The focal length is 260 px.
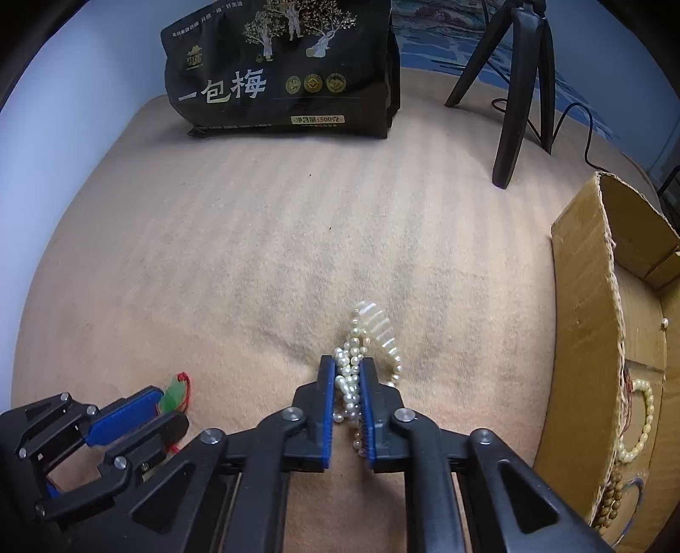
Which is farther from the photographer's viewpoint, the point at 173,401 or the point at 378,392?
the point at 173,401

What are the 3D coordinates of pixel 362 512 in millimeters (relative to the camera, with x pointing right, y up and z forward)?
(9, -100, 90)

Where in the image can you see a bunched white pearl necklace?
(355,353)

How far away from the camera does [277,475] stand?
0.176 ft

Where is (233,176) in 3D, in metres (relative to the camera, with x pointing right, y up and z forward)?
(-0.088, 0.096, 0.183)

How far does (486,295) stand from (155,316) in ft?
0.660

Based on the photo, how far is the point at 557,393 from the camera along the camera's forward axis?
92 millimetres

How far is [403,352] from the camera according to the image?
119 millimetres

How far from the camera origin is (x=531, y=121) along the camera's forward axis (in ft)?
0.668

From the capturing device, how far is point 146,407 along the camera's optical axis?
0.106m

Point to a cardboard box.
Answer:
(595, 340)

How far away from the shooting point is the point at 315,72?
0.145 metres

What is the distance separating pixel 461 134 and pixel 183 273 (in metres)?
0.255

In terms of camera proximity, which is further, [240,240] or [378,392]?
[240,240]

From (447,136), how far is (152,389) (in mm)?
287

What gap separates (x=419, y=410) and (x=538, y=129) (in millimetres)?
331

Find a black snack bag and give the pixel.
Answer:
[281, 72]

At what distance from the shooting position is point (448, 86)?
0.769 feet

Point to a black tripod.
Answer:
[519,85]

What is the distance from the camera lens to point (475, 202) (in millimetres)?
153

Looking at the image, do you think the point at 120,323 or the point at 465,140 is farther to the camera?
the point at 465,140
